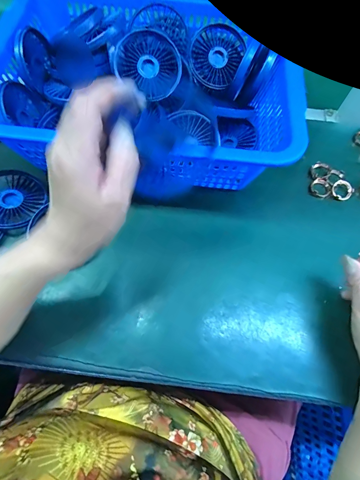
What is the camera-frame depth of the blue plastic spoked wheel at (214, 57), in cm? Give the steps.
Edges: (218, 23), (218, 91)
Actual size parallel to the image plane ≈ 10.2 cm
Size in pixels = 91 - 23 = 68 px
Focal length ≈ 280 px
Depth = focal length × actual size / size in pixels = 280 × 10.2 / 68 = 42.0 cm
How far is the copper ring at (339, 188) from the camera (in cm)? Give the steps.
Edges: (331, 190), (354, 190)
Actual size parallel to the image plane ≈ 3.3 cm
Size in pixels = 354 - 331 = 23 px
Depth = focal length × actual size / size in pixels = 280 × 3.3 / 23 = 40.2 cm
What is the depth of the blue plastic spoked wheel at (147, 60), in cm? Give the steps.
Edges: (149, 28), (149, 101)
Actual size parallel to the image plane ≈ 10.3 cm
Size in pixels = 101 - 28 = 73 px
Depth = focal length × actual size / size in pixels = 280 × 10.3 / 73 = 39.5 cm
